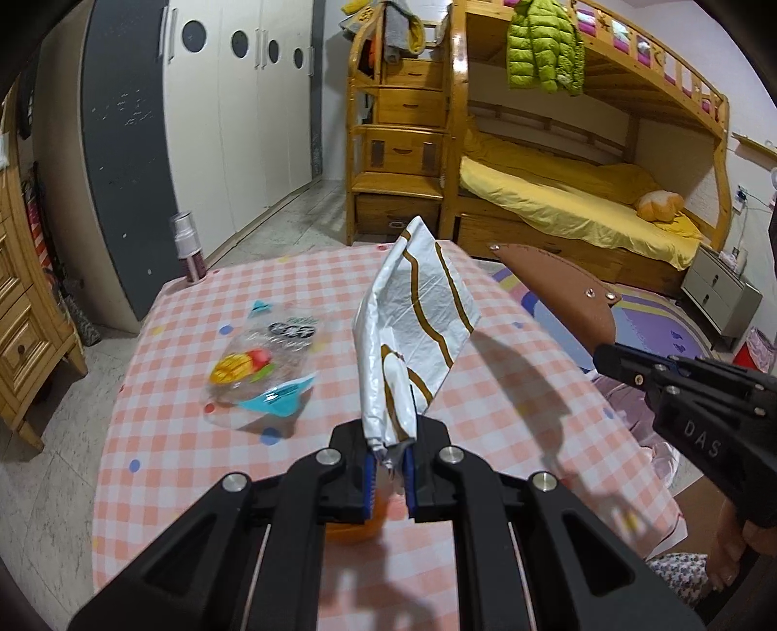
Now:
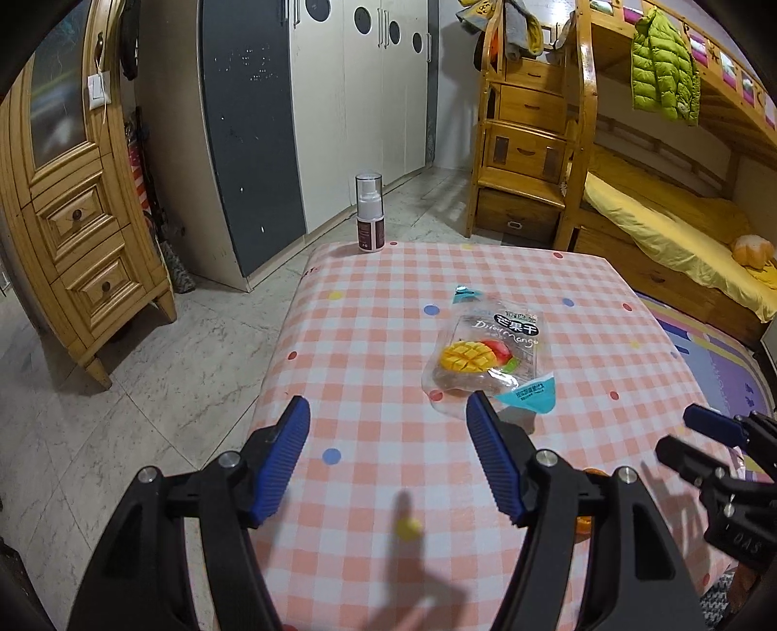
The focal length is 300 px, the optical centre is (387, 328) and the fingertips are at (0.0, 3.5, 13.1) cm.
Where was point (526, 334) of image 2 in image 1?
[299, 337]
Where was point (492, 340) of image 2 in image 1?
[257, 349]
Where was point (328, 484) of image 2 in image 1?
[132, 488]
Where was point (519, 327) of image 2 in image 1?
[295, 331]
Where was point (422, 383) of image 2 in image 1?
[200, 398]
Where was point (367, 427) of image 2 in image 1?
[158, 440]
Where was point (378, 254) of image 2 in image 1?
[200, 285]
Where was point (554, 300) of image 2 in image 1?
[357, 295]
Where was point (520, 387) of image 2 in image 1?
[270, 391]
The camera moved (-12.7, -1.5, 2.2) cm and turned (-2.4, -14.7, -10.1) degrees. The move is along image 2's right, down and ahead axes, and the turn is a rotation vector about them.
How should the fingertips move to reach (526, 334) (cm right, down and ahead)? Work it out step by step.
Same point in image 1: (299, 337)
Lens distortion: too large to triangulate
Depth ≈ 23.6 cm
Right of the camera ≈ 11.8 cm
Down from the camera ≈ 0.5 cm
Offset = (right, down, depth) − fingertips = (11.8, 0.5, 23.6) − (0.0, 3.5, 13.1) = (11.8, -3.0, 10.5) cm
Between the fingers? no
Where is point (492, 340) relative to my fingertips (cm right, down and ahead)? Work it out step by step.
Same point in image 1: (257, 349)
Lens distortion: too large to triangulate
Depth ≈ 22.2 cm
Right of the camera ≈ 8.1 cm
Down from the camera ≈ 0.9 cm
Offset = (right, down, depth) − fingertips = (8.1, 0.9, 22.2) − (0.0, 3.5, 13.1) = (8.1, -2.6, 9.1) cm
Between the fingers? no
